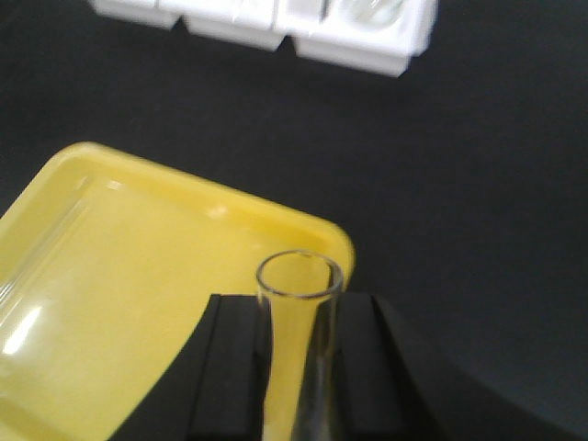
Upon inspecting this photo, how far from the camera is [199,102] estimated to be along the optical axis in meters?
0.53

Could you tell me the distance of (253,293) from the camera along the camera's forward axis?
40.3cm

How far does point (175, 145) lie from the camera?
1.654ft

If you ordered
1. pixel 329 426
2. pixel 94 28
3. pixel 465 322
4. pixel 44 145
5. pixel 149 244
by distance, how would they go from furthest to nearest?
pixel 94 28
pixel 44 145
pixel 149 244
pixel 465 322
pixel 329 426

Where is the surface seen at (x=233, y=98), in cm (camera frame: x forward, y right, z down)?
(52.9, -7.0, -12.4)

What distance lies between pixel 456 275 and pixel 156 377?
0.876 feet

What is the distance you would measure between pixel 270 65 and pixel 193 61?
0.330 ft

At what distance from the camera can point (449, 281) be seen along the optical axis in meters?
0.39

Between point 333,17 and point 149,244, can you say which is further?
point 333,17

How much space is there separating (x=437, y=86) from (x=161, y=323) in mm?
373

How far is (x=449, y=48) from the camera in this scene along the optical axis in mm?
525

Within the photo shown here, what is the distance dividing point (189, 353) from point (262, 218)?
32.4 cm

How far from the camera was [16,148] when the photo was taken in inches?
21.09

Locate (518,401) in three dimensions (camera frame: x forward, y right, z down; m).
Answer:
(0.338, 0.166, 0.145)

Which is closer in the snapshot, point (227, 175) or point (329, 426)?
point (329, 426)

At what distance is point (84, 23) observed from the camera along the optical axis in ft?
2.10

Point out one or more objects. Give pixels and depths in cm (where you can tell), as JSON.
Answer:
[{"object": "yellow tray", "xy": [139, 277], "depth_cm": 43.2}, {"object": "clear test tube", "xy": [299, 313]}]

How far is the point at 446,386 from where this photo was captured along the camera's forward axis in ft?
0.24
